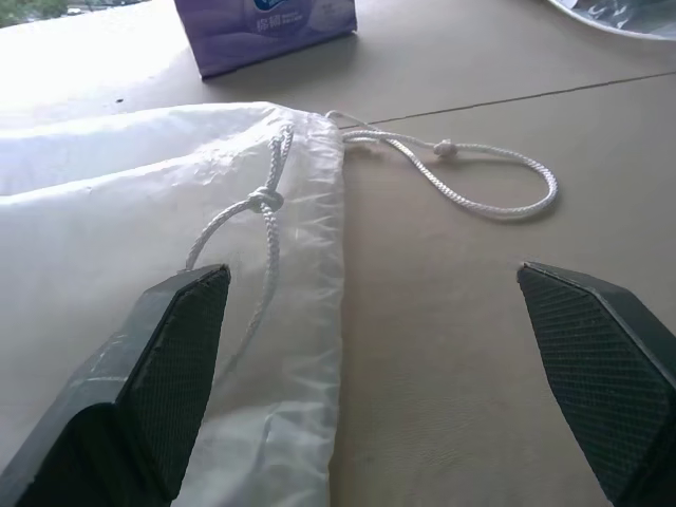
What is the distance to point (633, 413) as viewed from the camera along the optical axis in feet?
0.207

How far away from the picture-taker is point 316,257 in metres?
0.152

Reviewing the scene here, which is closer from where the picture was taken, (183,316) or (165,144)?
(183,316)

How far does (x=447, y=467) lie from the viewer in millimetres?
128

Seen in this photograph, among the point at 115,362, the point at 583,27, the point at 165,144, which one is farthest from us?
the point at 583,27

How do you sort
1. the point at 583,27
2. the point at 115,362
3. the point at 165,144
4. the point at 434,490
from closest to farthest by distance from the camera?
the point at 115,362
the point at 434,490
the point at 165,144
the point at 583,27

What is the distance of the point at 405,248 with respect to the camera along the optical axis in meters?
0.191

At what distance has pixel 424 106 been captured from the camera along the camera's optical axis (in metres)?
0.270

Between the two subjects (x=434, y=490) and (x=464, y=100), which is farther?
(x=464, y=100)

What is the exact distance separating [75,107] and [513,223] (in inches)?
13.84

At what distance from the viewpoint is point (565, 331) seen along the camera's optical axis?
0.272 feet

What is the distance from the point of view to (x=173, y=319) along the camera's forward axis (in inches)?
2.73

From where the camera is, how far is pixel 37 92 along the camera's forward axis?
356mm

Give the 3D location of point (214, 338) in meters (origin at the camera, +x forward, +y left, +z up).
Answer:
(0.090, 0.026, -0.018)

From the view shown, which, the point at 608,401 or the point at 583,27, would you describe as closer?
the point at 608,401

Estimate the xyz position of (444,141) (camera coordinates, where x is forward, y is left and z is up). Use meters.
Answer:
(0.233, -0.059, 0.064)

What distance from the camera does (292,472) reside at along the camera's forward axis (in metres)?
0.109

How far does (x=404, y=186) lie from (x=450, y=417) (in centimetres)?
12.1

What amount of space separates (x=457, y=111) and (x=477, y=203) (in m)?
0.084

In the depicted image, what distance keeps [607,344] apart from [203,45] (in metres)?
0.342

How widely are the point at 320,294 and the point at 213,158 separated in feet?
0.253

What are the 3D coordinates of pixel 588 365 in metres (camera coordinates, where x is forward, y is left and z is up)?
(0.075, -0.046, -0.020)

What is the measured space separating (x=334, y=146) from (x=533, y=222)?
0.099 metres
